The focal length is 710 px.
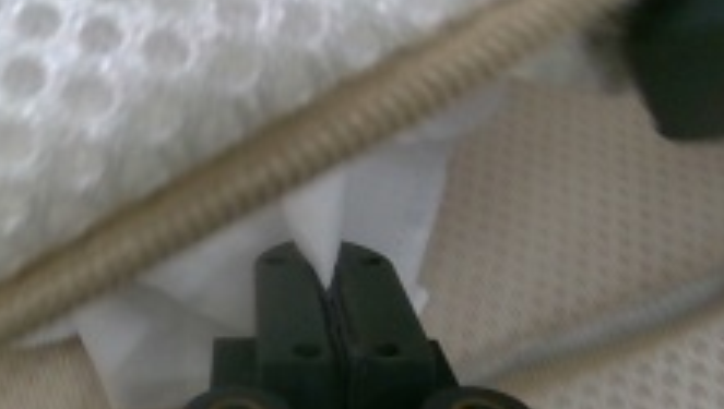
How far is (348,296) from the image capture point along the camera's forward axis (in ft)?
0.30

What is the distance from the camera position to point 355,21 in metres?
0.07

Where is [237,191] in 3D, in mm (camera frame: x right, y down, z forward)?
(-13, -1, 75)

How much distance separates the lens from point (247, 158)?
7.6 cm

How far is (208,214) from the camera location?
7.5 cm

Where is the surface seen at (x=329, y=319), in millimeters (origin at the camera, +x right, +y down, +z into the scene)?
(-4, 15, 90)

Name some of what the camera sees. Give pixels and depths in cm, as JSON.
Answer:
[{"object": "beige zipper", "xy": [211, 197], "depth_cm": 7.5}]

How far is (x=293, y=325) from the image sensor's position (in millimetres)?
85

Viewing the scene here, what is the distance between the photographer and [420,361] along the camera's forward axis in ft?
0.25

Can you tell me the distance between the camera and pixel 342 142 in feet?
0.25

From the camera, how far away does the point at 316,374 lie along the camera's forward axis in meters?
0.08
